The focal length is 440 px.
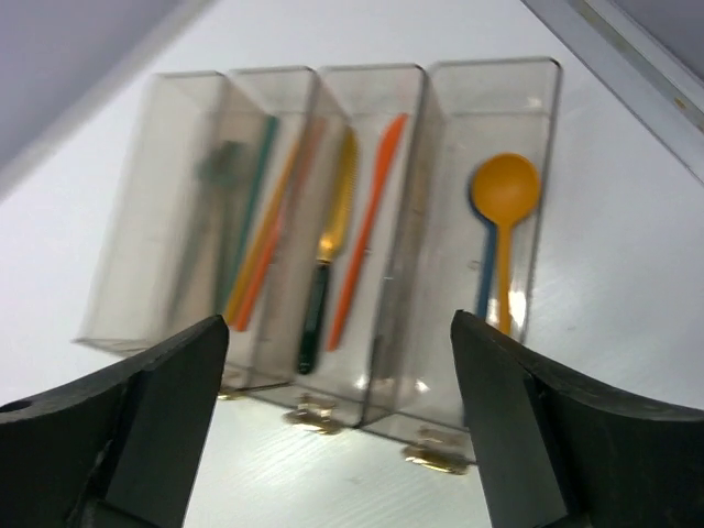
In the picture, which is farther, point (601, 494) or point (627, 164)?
point (627, 164)

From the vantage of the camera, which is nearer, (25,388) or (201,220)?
(201,220)

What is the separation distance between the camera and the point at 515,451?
9.4 centimetres

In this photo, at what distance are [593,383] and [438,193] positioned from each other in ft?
0.796

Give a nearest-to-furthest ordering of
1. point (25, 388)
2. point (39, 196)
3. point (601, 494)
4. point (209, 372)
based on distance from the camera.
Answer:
point (601, 494)
point (209, 372)
point (25, 388)
point (39, 196)

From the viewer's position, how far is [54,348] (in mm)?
433

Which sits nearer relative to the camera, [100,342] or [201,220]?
[100,342]

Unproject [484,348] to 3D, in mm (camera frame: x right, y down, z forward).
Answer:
(35, 22, 115)

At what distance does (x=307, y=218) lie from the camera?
33.2 cm

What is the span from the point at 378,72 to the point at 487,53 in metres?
0.097

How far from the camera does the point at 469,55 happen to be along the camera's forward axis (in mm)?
330

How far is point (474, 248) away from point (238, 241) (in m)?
0.196

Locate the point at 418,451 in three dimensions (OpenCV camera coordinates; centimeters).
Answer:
(3.8, 10.8, 25.4)

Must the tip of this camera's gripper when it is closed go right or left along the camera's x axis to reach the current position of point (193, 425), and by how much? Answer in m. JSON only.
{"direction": "left", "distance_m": 0.039}

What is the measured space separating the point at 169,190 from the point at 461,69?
0.276m

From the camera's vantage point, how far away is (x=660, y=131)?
0.917 feet

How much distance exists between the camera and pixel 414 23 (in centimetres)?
35.3

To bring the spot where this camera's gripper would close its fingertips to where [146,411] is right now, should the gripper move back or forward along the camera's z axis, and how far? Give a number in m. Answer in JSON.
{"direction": "back", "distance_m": 0.056}

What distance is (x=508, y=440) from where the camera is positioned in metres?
0.099

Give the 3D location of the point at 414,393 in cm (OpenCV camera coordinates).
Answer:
(4.1, 8.6, 29.7)

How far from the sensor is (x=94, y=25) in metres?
0.442

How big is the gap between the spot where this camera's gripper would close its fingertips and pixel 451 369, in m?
0.165

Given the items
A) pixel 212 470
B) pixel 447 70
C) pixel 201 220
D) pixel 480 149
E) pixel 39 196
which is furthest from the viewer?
pixel 39 196

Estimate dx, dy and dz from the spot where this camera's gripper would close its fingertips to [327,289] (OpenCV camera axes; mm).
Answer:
(-15, -2, 185)

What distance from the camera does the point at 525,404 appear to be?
88mm

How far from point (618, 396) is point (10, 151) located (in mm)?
653

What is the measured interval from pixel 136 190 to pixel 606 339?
1.193ft
